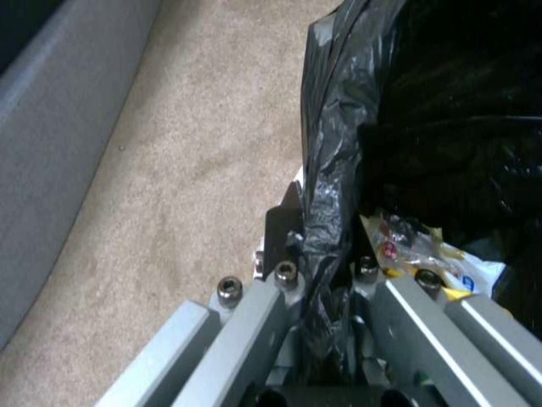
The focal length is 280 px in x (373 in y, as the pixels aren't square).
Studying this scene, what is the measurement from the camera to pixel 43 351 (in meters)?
0.432

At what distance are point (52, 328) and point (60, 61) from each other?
1.085 feet

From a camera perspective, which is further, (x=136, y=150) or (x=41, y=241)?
(x=136, y=150)

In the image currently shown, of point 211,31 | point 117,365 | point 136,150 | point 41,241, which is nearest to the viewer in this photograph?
point 117,365

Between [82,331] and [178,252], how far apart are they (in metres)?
0.171

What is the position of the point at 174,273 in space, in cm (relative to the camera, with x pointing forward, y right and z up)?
(44.8, -15.4, -8.0)

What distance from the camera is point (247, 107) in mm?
559

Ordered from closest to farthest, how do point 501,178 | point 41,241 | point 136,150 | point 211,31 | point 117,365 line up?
1. point 501,178
2. point 117,365
3. point 41,241
4. point 136,150
5. point 211,31

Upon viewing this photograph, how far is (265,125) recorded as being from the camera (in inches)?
20.94

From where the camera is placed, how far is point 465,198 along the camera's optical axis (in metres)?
0.228

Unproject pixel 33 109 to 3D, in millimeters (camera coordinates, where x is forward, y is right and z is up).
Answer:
(425, -366, 113)

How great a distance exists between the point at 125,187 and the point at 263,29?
0.408 meters

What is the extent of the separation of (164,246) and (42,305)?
0.711 ft

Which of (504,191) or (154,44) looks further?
(154,44)

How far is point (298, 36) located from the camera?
0.622 m

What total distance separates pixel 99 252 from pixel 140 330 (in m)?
0.147

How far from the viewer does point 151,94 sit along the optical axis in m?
0.622

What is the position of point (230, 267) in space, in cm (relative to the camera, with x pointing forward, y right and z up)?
(43.6, -6.3, -7.0)

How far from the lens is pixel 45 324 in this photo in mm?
448

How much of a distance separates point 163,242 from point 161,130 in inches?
7.78

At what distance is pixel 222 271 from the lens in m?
0.438

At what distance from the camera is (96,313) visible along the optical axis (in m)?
0.441

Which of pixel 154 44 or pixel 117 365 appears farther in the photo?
pixel 154 44
